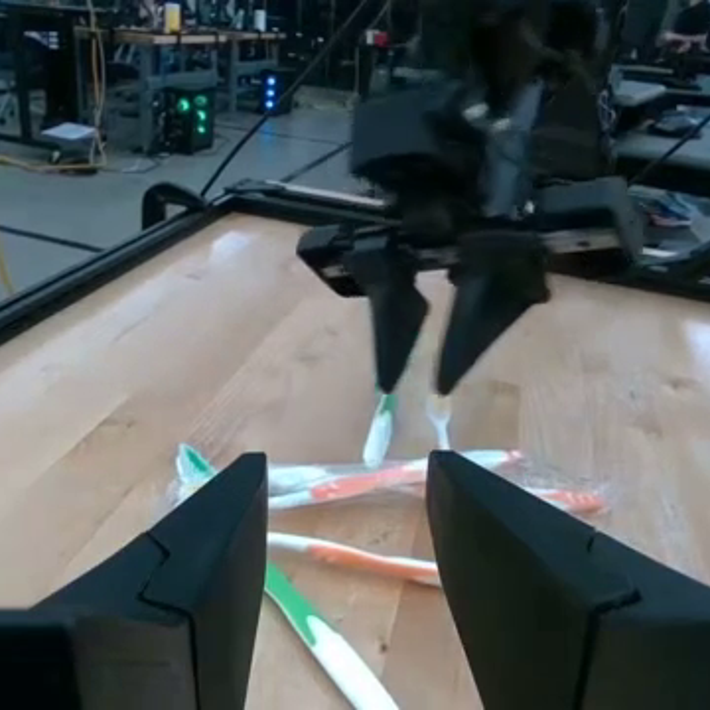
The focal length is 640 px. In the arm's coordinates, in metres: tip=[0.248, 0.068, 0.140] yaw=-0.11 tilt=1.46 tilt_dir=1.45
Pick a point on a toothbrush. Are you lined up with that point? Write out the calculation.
Toothbrush: pixel (352, 677)
Spot straight below the gripper: below the image
Error right in the image ≈ 0.025 m
Error up in the image ≈ 0.070 m
Image right, in the arm's axes = (cos(yaw), sin(yaw)) = (cos(-0.11), sin(-0.11)) = (0.994, -0.110)
Image up, in the arm's axes = (-sin(yaw), cos(yaw)) = (0.110, 0.994)
Move = error right × image right + error up × image up = 0.025 × (0.994, -0.110) + 0.070 × (0.110, 0.994) = (0.033, 0.067) m
Goal = tip + move = (0.248, 0.068) + (0.033, 0.067) = (0.281, 0.135) m
Length of the move = √(0.033² + 0.067²) = 0.075 m
Lined up (within 0.02 m)? 0.075 ≥ 0.02, so no
